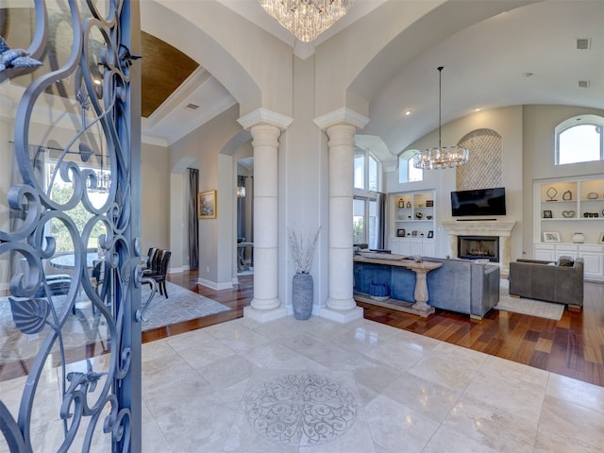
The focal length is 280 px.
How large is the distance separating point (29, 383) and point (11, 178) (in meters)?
0.49

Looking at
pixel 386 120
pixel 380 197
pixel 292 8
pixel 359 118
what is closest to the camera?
pixel 292 8

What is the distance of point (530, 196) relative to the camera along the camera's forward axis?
7809 millimetres

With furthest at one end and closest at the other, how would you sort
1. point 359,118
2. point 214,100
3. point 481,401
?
point 214,100
point 359,118
point 481,401

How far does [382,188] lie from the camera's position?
1064 centimetres

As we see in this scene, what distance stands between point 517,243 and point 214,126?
342 inches

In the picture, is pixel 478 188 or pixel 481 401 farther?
pixel 478 188

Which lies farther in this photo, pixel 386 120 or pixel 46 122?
pixel 386 120

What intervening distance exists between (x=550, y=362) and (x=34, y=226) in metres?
3.90

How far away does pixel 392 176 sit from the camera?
415 inches

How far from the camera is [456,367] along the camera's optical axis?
2.58 metres

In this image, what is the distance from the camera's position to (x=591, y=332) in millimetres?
3449

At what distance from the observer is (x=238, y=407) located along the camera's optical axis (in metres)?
2.01

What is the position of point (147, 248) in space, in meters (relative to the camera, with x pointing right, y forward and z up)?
(-4.12, 7.38, -0.59)

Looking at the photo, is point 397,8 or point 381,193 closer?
point 397,8

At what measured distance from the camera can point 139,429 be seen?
106 cm

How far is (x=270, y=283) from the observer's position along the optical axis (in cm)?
400

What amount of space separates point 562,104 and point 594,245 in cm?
371

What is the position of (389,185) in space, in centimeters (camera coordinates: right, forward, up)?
(334, 1058, 157)

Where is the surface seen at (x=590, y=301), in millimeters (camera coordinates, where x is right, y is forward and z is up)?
(5083, 4879, -1323)

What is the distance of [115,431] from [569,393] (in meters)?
3.11

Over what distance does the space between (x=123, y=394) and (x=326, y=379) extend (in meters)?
1.76

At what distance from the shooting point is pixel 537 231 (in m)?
7.74
